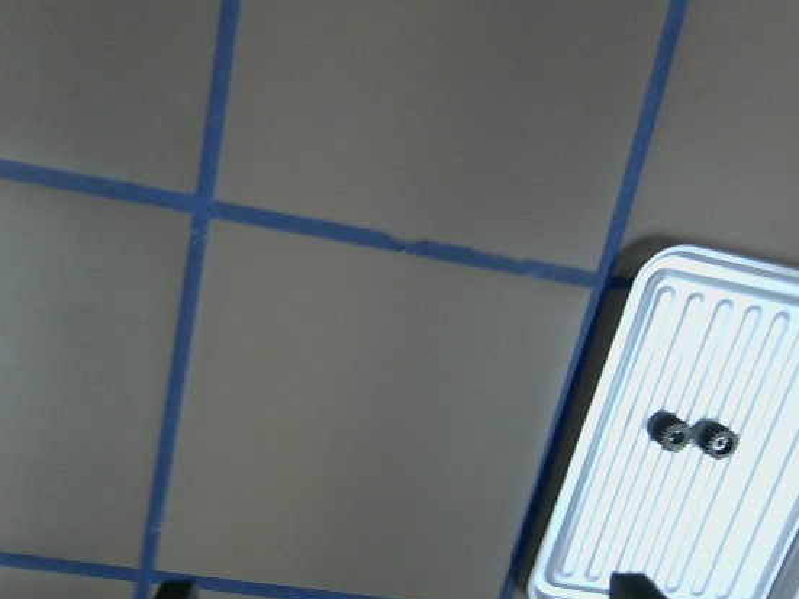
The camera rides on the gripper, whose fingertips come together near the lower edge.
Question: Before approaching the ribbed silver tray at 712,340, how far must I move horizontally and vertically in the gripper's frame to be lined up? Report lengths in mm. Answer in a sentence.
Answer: The gripper should go 216 mm right and 33 mm up.

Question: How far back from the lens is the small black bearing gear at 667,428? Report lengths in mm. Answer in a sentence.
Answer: The depth is 427 mm.

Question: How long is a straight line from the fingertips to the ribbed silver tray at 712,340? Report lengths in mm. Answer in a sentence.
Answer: It measures 347 mm.

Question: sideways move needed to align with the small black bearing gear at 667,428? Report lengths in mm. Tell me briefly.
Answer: Best guess: 189 mm right.

